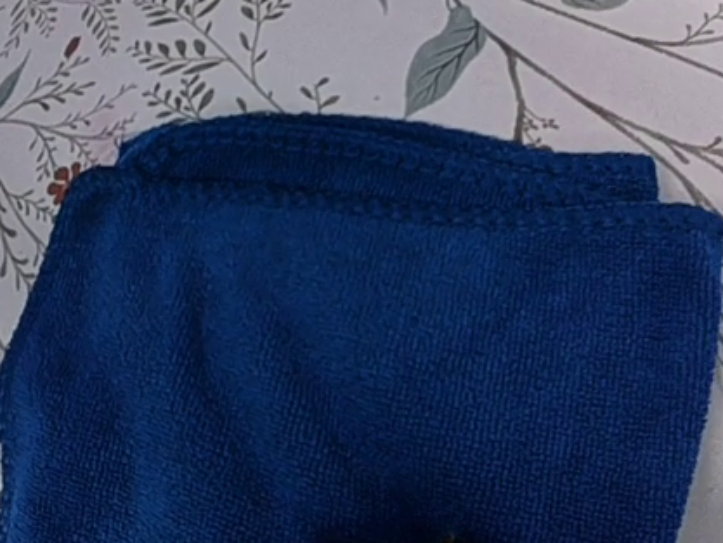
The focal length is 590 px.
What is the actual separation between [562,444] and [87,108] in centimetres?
16.5

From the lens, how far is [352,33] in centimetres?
15.6

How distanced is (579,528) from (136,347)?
0.096m

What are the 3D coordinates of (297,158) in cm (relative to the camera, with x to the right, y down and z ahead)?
(-1.5, -2.5, 13.2)

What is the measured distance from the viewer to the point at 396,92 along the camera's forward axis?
0.144 metres

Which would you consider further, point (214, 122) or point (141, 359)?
point (214, 122)

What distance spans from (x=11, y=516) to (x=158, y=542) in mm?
39

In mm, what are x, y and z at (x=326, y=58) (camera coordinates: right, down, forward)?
(-9, -58, 154)

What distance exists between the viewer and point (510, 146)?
0.124m

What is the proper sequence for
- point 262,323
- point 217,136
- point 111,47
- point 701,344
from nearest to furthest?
point 701,344 → point 262,323 → point 217,136 → point 111,47

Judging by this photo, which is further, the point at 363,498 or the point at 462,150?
the point at 462,150

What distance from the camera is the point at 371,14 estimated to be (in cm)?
15.7

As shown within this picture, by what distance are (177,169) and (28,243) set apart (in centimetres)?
5.8

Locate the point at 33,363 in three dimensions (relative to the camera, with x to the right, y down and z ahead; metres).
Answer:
(-0.078, 0.022, 0.125)

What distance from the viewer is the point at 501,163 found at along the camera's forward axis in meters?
0.120

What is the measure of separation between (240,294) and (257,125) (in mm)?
42

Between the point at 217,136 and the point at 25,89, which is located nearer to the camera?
the point at 217,136

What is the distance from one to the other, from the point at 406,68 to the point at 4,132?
0.464 ft

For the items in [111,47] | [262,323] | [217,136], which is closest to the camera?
[262,323]

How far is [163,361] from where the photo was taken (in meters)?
0.119

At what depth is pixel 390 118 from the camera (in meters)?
0.136

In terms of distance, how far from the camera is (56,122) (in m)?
0.172

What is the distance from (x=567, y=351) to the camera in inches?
4.00
